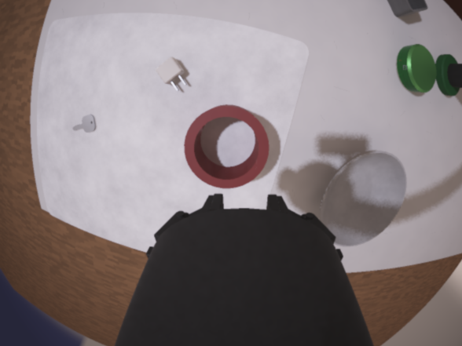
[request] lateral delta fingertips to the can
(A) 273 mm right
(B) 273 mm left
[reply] A
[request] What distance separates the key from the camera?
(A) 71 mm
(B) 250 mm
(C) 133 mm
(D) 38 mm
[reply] B
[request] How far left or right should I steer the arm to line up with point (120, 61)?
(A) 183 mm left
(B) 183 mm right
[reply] A
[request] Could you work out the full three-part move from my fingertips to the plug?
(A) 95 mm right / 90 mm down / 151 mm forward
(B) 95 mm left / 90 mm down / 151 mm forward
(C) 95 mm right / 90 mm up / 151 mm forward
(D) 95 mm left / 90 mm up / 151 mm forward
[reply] D
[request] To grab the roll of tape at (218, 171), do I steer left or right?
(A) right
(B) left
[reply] B
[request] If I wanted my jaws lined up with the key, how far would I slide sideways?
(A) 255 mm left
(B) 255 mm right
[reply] A
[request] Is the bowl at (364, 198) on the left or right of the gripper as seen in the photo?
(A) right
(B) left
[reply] A
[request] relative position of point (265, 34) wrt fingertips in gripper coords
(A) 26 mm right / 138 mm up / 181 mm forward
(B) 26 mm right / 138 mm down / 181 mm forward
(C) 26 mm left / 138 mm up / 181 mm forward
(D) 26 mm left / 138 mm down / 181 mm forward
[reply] A
